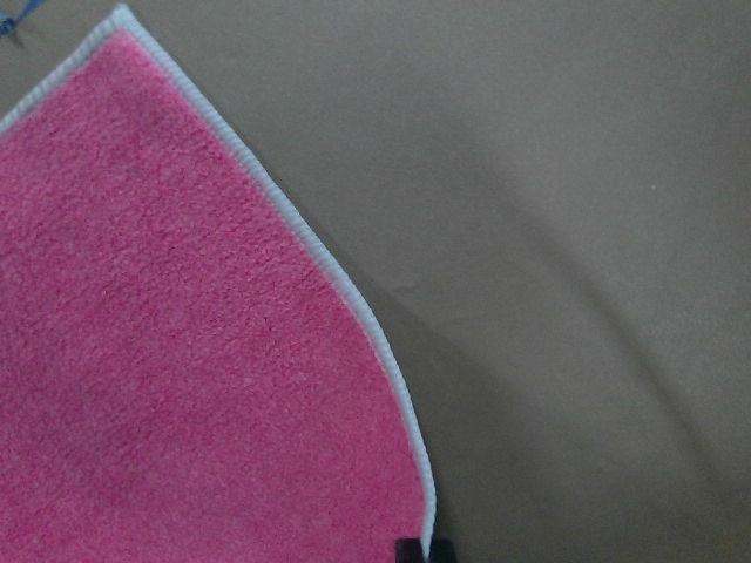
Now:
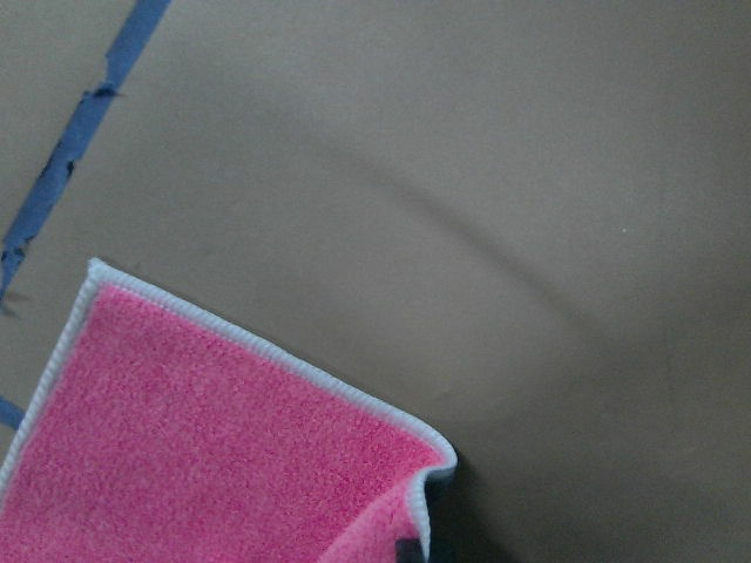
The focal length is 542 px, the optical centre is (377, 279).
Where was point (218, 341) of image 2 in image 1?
[205, 132]
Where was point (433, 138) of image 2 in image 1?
[501, 16]
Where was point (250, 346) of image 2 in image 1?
[234, 150]
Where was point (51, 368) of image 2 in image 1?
[34, 94]
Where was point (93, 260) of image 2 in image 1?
[122, 5]
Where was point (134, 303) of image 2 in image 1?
[141, 60]
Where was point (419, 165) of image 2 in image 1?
[476, 37]
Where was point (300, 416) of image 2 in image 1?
[252, 242]
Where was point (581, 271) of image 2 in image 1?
[595, 209]
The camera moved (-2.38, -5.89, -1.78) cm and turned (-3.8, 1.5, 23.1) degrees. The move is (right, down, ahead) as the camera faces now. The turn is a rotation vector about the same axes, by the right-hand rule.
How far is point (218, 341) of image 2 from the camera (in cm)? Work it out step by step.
In image 1: (205, 132)
Lens distortion: small
With the camera's turn undone = (205, 132) rotated by (3.8, -1.5, -23.1) degrees = (134, 177)
Shift in y = 177 − 341 = -164 px
Pixels from centre = 177 − 279 = -102 px
Depth = (focal length × move down − pixels from centre × move ahead) ÷ shift = (542 × (-5.89) − (-102) × (-1.78)) ÷ (-164) = (-3192.38 − 181.56) ÷ (-164) = -3373.94 ÷ (-164) = 20.6 cm
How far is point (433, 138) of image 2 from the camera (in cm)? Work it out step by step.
In image 1: (501, 16)
Lens distortion: small
With the camera's turn undone = (501, 16) rotated by (3.8, -1.5, -23.1) degrees = (367, -54)
Shift in y = -54 − 138 = -192 px
Pixels from centre = -54 − 279 = -333 px
Depth = (focal length × move down − pixels from centre × move ahead) ÷ shift = (542 × (-5.89) − (-333) × (-1.78)) ÷ (-192) = (-3192.38 − 592.74) ÷ (-192) = -3785.12 ÷ (-192) = 19.7 cm
